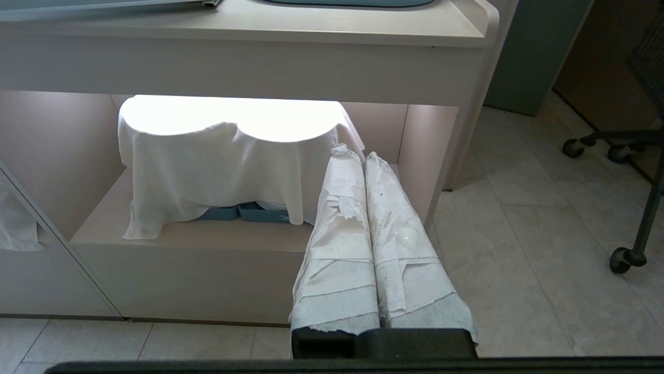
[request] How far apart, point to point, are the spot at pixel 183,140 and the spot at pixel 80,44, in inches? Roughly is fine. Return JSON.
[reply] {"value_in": 11}
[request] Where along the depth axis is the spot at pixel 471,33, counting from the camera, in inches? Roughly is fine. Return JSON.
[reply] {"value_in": 19}
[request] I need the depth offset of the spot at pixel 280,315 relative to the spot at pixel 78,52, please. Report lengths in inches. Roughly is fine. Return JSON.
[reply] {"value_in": 21}
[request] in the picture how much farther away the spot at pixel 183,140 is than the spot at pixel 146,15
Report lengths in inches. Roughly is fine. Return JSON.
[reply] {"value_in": 10}
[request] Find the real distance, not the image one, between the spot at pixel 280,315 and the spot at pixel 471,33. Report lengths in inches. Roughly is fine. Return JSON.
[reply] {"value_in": 36}
